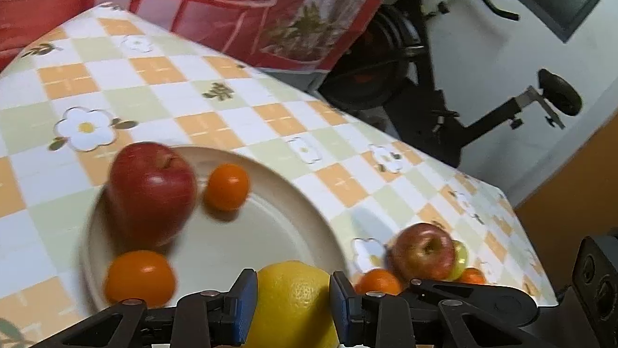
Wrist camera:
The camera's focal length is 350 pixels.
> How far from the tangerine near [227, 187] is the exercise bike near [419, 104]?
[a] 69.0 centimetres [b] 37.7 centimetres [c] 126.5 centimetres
[c] 126.5 centimetres
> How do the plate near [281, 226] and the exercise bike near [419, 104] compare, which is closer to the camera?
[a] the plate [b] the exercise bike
[a] the plate
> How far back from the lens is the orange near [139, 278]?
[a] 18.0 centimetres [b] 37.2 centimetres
[a] 18.0 centimetres
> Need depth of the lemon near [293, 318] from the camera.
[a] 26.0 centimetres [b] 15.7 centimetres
[b] 15.7 centimetres
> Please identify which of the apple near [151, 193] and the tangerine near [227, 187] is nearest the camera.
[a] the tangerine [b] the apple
[b] the apple
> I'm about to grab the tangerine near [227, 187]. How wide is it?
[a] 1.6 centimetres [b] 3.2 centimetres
[b] 3.2 centimetres
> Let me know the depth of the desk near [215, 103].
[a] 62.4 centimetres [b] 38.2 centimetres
[b] 38.2 centimetres
